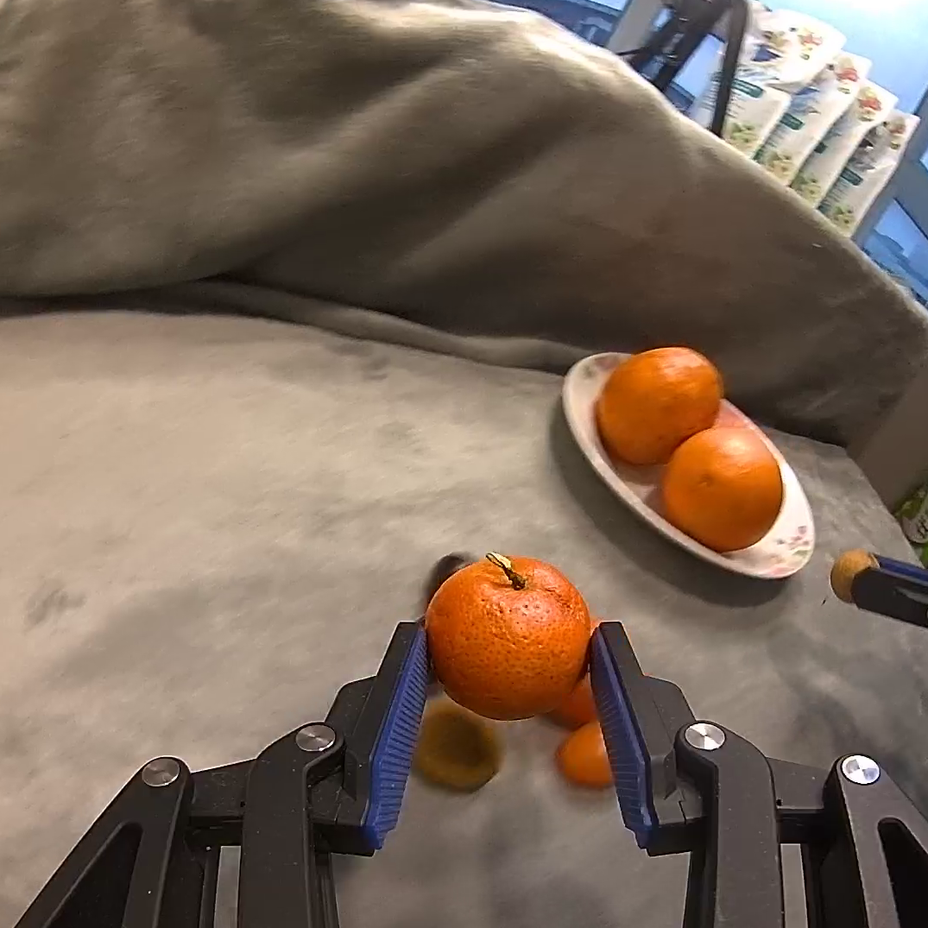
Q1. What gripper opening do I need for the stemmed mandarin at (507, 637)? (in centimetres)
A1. 3.9 cm

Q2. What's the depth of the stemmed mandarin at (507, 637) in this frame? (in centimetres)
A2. 11.0 cm

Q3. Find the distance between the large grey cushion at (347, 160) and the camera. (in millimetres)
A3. 207 mm

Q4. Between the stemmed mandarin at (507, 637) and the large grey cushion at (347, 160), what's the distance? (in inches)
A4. 8.9 in

